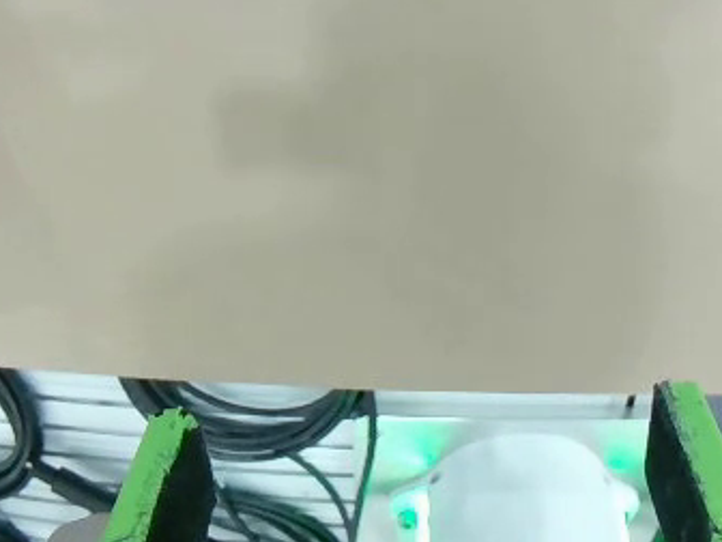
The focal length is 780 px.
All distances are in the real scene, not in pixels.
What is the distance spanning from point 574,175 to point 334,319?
113 millimetres

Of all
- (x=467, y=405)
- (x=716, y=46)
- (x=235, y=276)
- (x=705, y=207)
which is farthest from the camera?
(x=467, y=405)

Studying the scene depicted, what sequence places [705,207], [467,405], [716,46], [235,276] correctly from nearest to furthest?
[716,46]
[705,207]
[235,276]
[467,405]

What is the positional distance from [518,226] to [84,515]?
50.2 cm

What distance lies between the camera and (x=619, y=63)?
0.26 metres

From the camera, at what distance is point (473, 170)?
0.927 ft

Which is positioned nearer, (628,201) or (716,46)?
(716,46)

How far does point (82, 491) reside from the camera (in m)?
0.57

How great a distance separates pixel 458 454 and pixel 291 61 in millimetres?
349

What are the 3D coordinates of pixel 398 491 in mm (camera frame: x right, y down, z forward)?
(26, 161, 558)

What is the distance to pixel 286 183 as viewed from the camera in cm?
29.0

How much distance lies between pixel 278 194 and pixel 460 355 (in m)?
0.10

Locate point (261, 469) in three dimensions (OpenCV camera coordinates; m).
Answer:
(-0.076, 0.150, 0.579)

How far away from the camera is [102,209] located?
0.30 m

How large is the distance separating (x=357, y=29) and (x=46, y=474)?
0.46 meters

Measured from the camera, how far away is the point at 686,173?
277mm

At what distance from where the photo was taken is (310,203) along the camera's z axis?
0.29 meters

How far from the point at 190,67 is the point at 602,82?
14.6cm

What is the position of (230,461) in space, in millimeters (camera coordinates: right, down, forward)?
(-96, 140, 562)

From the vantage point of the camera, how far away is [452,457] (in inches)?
21.16

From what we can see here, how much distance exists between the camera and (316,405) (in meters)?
0.53

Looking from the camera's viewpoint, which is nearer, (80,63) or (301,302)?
(80,63)

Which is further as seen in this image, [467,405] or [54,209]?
[467,405]
